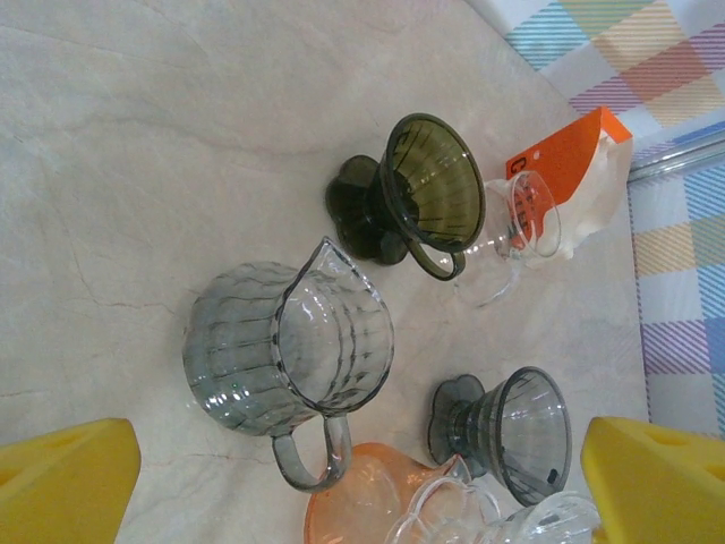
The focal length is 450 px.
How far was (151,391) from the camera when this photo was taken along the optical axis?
25.5cm

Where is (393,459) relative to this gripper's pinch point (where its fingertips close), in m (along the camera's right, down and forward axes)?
(0.028, 0.109, 0.251)

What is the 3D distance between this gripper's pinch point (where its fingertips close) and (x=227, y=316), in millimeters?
165

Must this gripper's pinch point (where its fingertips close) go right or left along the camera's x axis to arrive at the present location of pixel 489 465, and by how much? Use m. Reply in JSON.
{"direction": "right", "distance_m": 0.099}

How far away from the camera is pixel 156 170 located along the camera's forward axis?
0.921ft

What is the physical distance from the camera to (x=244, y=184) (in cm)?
31.8

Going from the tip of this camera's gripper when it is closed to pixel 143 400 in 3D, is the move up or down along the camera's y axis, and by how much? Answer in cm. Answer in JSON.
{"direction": "down", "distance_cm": 3.7}

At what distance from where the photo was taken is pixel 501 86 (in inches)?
22.91

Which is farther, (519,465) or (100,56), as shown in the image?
(519,465)

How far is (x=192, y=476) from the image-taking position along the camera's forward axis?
0.26 meters

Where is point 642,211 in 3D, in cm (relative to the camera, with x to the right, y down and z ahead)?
(54.4, -11.8, 83.5)

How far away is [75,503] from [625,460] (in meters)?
0.10

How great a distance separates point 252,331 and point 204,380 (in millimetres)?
49

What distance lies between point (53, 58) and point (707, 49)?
30.05 inches

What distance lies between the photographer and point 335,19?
16.10 inches

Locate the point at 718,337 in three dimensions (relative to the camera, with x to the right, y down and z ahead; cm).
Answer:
(56.9, 9.9, 69.0)

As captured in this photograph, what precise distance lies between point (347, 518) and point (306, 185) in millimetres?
250

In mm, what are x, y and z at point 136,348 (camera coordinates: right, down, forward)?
(-126, 43, 255)

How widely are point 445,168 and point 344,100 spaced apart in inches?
4.46

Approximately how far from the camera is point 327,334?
0.33 m

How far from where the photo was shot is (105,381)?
0.24 m

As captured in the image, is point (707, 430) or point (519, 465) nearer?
point (519, 465)

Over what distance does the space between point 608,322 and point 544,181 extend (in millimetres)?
304

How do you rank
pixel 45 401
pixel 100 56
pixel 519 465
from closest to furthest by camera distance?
1. pixel 45 401
2. pixel 100 56
3. pixel 519 465

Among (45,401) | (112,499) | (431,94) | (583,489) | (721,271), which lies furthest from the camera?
(721,271)

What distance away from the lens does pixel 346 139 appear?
0.39 metres

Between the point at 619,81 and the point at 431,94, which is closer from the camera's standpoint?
the point at 431,94
